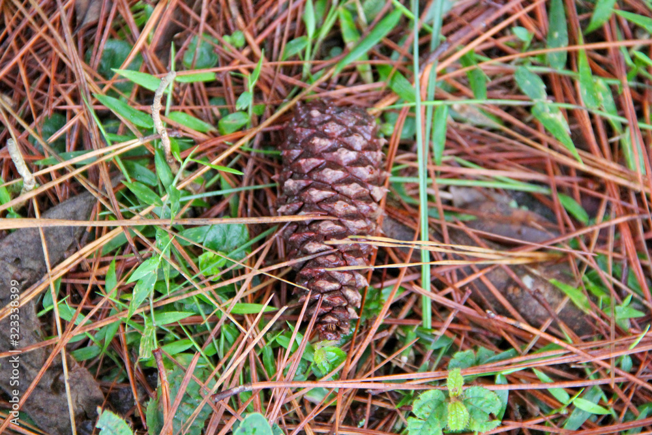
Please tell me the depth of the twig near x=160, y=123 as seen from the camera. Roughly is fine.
15 cm
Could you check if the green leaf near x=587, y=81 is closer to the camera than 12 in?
Yes
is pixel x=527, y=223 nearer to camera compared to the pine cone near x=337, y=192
No
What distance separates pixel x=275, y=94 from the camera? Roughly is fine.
19 cm
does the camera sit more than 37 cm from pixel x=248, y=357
No
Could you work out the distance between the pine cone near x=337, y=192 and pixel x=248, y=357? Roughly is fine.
7 cm
